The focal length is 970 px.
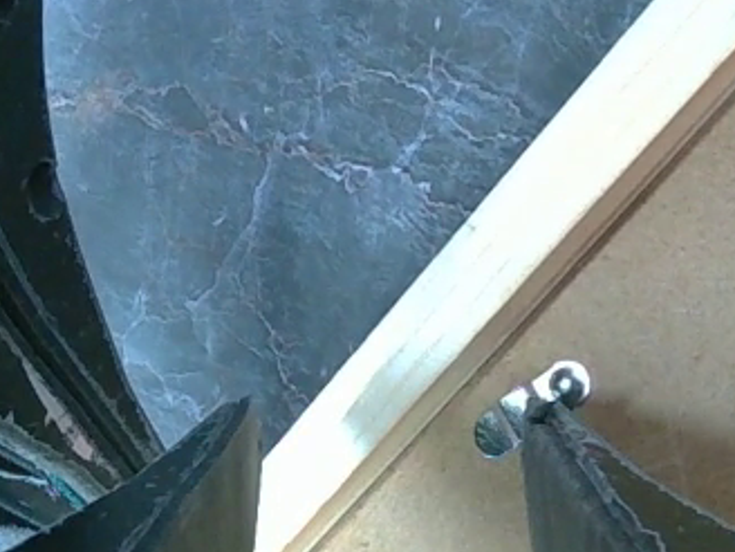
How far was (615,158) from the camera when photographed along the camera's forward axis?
147 mm

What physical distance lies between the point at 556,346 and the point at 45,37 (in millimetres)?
164

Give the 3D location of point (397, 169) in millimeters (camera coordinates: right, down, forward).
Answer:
(6, -20, 185)

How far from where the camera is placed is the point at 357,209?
0.626ft

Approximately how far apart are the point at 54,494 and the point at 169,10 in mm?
116

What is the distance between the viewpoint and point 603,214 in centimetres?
15.3

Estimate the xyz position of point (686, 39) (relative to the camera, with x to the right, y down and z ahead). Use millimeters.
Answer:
(47, -35, 143)

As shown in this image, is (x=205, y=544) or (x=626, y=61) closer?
(x=205, y=544)

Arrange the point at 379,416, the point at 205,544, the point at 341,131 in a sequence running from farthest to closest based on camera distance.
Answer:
the point at 341,131
the point at 379,416
the point at 205,544

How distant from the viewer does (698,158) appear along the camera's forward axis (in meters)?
0.15

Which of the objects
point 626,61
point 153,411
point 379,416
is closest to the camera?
point 626,61

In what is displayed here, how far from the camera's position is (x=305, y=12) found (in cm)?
20.2

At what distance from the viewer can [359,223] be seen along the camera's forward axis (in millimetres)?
190

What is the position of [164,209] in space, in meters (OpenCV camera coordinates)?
(-0.046, -0.015, 0.224)

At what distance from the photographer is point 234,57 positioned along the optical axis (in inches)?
8.41

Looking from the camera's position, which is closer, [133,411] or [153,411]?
[133,411]

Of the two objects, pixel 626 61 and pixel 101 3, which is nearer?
pixel 626 61

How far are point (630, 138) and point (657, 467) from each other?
2.04 inches

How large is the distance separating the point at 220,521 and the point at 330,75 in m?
0.11

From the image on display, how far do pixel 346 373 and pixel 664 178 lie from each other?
6.4 cm

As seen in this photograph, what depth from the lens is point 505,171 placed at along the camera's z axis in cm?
17.2

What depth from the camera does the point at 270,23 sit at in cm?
20.8
